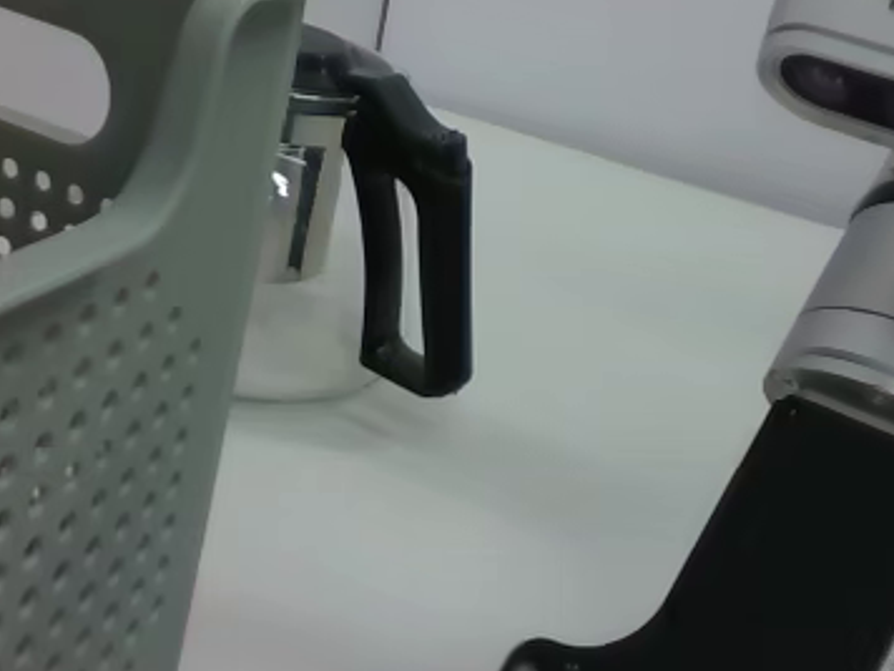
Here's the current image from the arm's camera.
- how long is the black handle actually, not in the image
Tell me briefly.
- The longest side of the black handle is approximately 10.8 cm.
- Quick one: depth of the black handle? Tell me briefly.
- Relative to the camera, the black handle sits at a depth of 49.5 cm.
